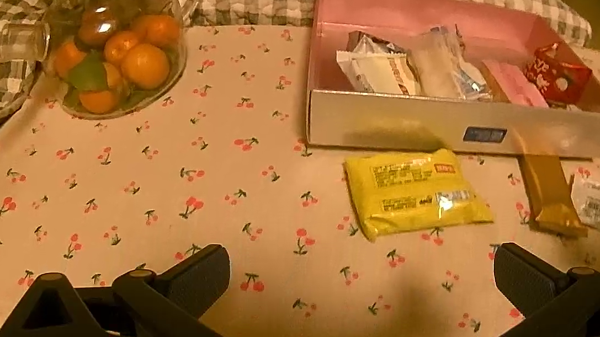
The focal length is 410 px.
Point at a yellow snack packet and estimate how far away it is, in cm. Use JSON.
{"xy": [399, 191], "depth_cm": 25.2}
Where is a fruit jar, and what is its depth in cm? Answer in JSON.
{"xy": [109, 36], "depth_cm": 27.5}
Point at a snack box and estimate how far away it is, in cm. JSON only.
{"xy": [344, 118], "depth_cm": 27.3}
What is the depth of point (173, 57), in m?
0.324
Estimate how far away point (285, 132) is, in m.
0.304
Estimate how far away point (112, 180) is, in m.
0.251
